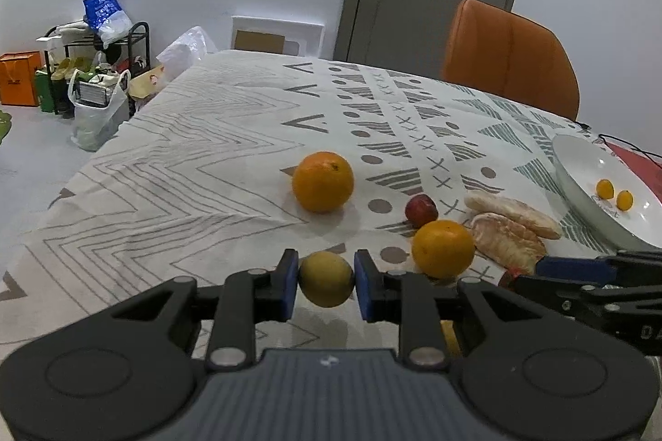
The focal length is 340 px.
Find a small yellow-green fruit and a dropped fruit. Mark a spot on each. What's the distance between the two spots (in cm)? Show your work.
Small yellow-green fruit: pixel (325, 274), depth: about 12.6 cm
Dropped fruit: pixel (421, 210), depth: about 22.7 cm
Gap across the image: about 6.7 cm
Depth gap = 22.7 - 12.6 = 10.1 cm
Straight-line distance = sqrt(gap across the image^2 + depth gap^2) = sqrt(6.7^2 + 10.1^2) = 12.1 cm
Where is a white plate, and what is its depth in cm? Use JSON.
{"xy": [583, 163], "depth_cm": 35.1}
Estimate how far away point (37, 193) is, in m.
1.068
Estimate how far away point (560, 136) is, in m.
0.347
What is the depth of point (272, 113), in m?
0.333
